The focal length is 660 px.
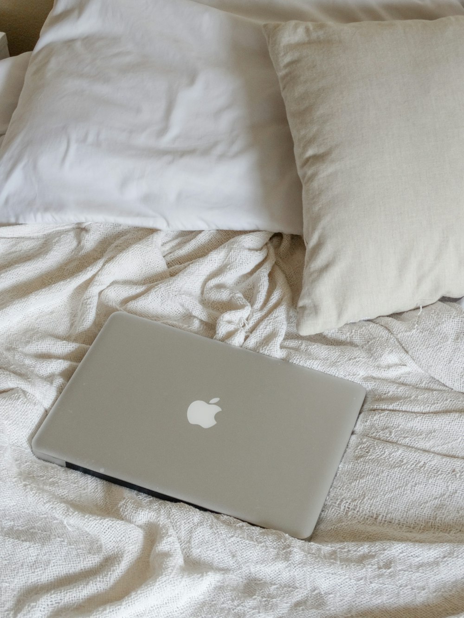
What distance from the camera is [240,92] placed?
1175 mm

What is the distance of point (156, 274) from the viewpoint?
114 cm

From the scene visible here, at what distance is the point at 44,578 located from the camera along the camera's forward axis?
2.53 feet

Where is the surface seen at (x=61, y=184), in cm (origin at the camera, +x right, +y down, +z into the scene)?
(-29, -21, 114)

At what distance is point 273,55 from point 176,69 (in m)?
0.19

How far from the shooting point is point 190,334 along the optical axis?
1.03 metres

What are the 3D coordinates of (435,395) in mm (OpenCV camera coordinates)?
(301, 128, 982)

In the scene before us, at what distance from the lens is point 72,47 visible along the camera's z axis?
1234mm

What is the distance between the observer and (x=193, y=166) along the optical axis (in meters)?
1.13

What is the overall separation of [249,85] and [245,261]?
1.05 ft

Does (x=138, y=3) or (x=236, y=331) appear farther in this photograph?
(x=138, y=3)

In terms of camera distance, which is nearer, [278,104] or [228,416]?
[228,416]

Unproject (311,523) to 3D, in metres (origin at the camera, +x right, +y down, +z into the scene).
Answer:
(0.10, 0.27, 0.84)

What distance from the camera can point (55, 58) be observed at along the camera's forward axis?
1.22 metres

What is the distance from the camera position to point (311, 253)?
1000 millimetres

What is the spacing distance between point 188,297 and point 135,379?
191 mm

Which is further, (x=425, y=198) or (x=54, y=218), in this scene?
(x=54, y=218)

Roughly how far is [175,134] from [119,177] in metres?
0.13

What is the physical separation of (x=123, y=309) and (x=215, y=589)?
1.58 feet

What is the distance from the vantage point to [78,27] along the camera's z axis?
4.13ft

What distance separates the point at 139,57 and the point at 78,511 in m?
0.81
